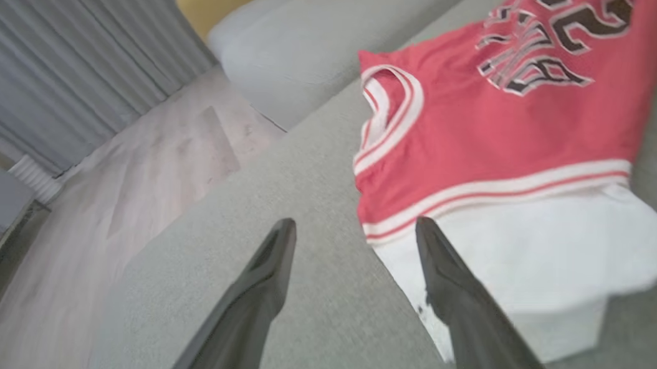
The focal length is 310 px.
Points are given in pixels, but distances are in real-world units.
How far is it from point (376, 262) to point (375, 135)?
11.8cm

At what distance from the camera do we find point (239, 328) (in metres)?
0.067

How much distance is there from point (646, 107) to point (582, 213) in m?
0.085

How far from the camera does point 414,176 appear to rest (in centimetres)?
21.6

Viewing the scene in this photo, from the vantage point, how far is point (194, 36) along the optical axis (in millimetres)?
3228

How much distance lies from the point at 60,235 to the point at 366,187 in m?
2.322

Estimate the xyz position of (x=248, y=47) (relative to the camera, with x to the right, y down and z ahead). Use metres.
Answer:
(-0.276, -0.477, 1.107)

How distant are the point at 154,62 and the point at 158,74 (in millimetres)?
118

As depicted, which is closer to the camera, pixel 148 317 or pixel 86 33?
pixel 148 317

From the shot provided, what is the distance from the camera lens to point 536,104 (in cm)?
19.6

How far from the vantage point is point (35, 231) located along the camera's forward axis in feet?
7.245

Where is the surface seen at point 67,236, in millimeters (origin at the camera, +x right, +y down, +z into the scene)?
(-1487, 296, 1788)

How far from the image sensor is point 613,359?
4.39 inches

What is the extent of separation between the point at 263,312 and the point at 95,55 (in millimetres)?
3825

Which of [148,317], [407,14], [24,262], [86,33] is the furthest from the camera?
[86,33]

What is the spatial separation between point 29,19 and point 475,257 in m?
3.940

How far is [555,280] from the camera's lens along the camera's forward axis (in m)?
0.138

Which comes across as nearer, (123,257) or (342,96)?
(342,96)

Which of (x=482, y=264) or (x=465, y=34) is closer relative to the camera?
(x=482, y=264)

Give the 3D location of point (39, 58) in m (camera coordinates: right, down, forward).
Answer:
(-2.568, -1.121, 2.842)

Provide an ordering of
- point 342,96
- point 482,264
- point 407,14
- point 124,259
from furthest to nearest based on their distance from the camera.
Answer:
point 124,259, point 407,14, point 342,96, point 482,264

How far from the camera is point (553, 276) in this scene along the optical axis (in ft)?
0.456

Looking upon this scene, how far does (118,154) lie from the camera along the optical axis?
2.589m
